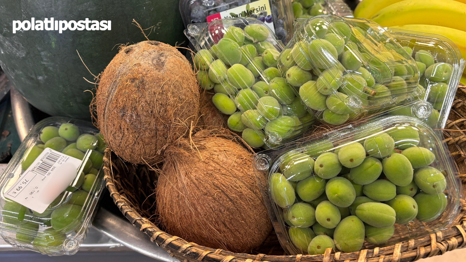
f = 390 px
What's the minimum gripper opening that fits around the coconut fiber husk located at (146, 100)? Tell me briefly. Looks like 10.6 cm.
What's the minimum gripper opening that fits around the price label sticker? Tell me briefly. Looks like 3.9 cm.
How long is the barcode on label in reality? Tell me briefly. 2.8 cm end to end.
